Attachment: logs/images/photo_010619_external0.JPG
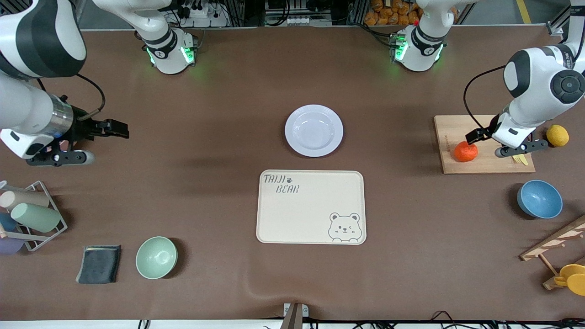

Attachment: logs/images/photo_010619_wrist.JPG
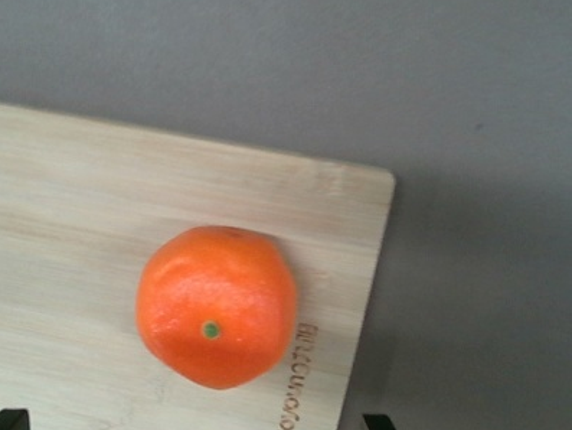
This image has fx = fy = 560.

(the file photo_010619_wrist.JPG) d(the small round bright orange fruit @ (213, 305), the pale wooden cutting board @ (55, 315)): 0.11 m
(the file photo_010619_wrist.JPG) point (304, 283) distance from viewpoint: 0.29 m
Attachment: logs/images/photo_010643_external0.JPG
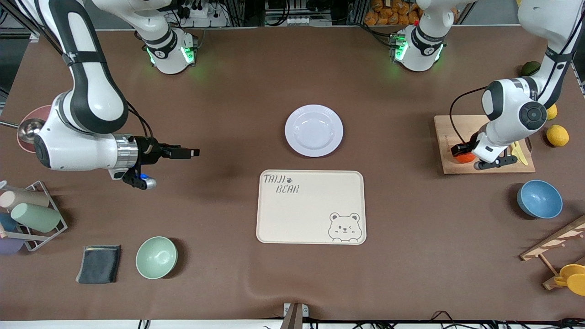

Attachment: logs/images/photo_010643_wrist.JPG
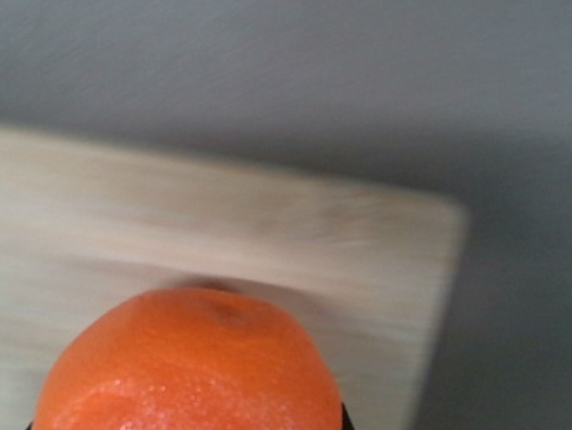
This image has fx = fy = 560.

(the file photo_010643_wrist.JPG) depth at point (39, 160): 0.15 m
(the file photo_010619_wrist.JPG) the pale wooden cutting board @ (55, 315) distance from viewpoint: 0.30 m
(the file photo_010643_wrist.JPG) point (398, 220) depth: 0.16 m
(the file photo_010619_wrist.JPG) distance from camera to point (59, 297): 0.29 m
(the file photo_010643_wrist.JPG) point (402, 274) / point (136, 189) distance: 0.08 m
